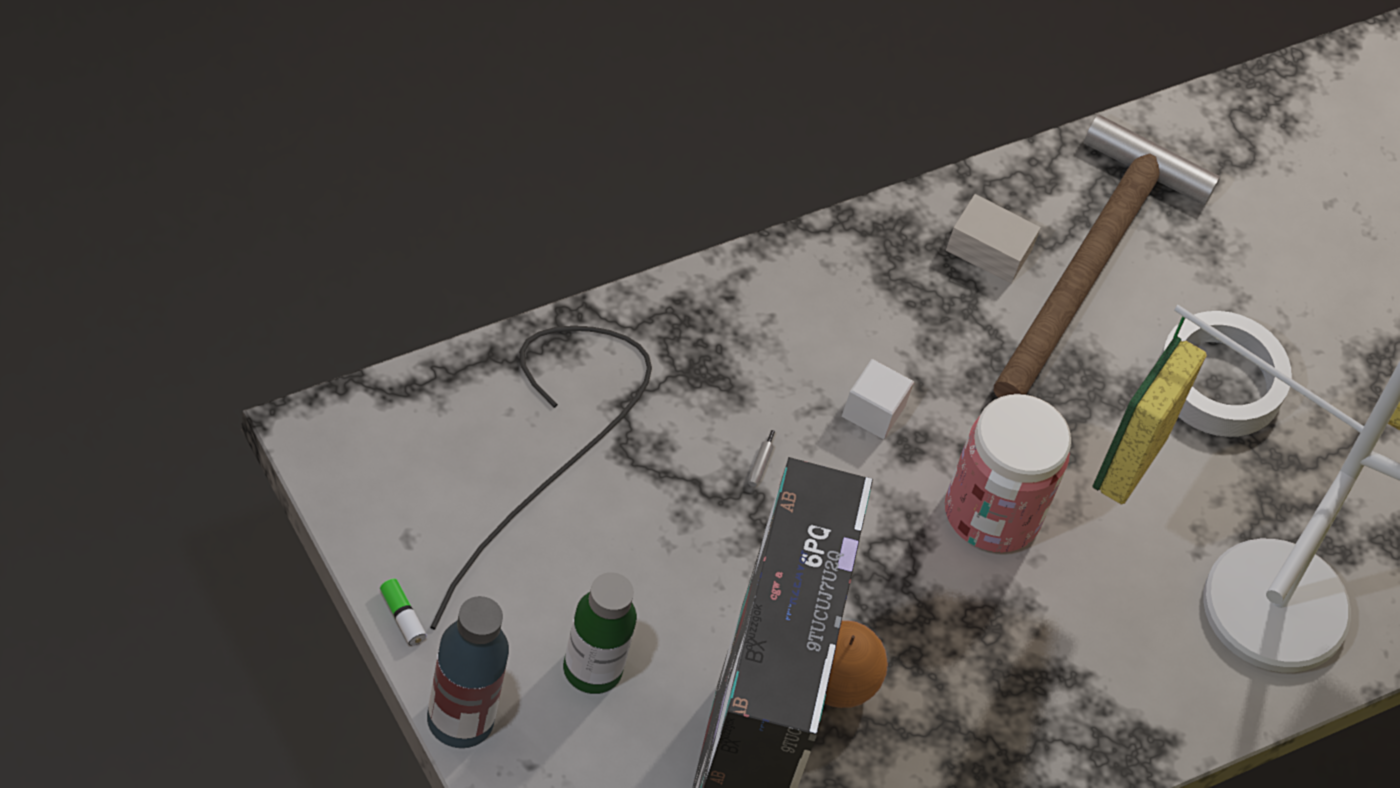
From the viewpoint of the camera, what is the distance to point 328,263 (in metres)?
3.586

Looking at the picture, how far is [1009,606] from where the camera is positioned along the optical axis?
2716 millimetres

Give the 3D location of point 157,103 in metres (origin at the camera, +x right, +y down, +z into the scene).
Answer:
(-0.542, -0.290, 3.663)

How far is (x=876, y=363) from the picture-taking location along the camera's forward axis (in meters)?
2.776

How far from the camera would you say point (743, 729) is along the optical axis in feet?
7.515

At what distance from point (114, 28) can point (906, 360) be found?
1.207 m

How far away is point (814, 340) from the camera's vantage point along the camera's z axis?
9.267ft

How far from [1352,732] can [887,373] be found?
2.956 ft

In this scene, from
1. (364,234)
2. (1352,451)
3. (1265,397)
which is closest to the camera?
(1352,451)

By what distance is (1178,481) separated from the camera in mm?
2802

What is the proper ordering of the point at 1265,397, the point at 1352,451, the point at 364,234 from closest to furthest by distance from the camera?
the point at 1352,451, the point at 1265,397, the point at 364,234

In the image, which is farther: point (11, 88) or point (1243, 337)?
point (11, 88)

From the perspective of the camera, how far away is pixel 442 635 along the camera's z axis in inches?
98.93

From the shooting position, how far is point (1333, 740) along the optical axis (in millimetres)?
3453

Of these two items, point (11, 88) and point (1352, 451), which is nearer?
point (1352, 451)

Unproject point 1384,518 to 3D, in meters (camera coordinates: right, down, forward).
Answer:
(0.525, 0.095, 2.812)

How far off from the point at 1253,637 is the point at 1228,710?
61 millimetres

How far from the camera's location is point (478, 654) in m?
2.487

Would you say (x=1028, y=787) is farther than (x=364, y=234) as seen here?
No

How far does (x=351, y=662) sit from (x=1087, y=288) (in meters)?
0.847

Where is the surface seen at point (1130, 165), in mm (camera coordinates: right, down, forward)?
(346, -184, 2949)

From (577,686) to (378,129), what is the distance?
119.2cm

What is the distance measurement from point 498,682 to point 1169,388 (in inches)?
20.09
